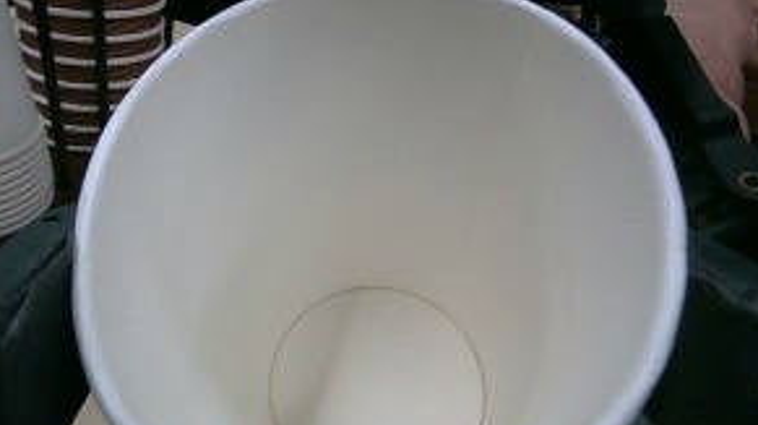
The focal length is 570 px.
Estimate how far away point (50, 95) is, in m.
0.289
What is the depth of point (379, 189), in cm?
12.0
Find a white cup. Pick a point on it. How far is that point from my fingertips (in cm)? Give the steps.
Where the fingertips would meet: pixel (347, 223), depth ~ 11.4 cm
White cup: pixel (381, 235), depth ~ 13.5 cm
Ahead = object depth - fingertip depth = 13.5 - 11.4 = 2.1 cm
Right of the fingertips ~ 1.0 cm
Down from the fingertips ~ 0.4 cm
Distance = sqrt(ahead**2 + right**2 + down**2) = sqrt(2.1**2 + 1.0**2 + 0.4**2) = 2.4 cm
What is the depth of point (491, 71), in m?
0.088
